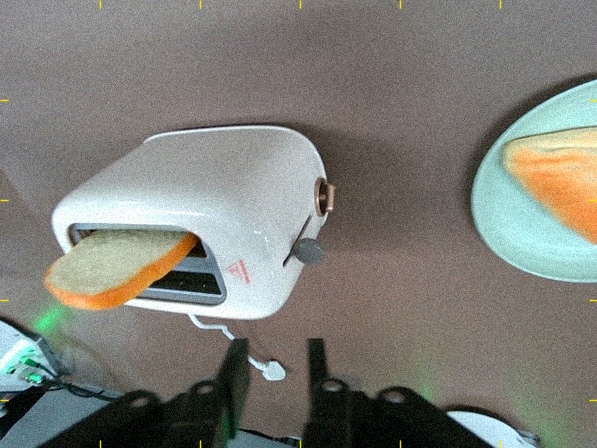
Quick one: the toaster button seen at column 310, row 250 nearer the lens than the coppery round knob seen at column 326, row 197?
yep
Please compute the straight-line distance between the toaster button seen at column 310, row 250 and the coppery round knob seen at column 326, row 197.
around 0.086 m
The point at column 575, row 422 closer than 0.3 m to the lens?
nope
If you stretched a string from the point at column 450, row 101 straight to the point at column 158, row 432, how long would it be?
around 0.325 m
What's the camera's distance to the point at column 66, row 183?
around 0.518 m
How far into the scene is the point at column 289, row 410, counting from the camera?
around 0.719 m
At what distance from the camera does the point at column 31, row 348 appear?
around 0.869 m
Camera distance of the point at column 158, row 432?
around 0.080 m
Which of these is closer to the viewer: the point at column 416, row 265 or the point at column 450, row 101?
the point at column 450, row 101
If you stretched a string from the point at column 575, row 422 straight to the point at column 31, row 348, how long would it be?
around 1.109 m
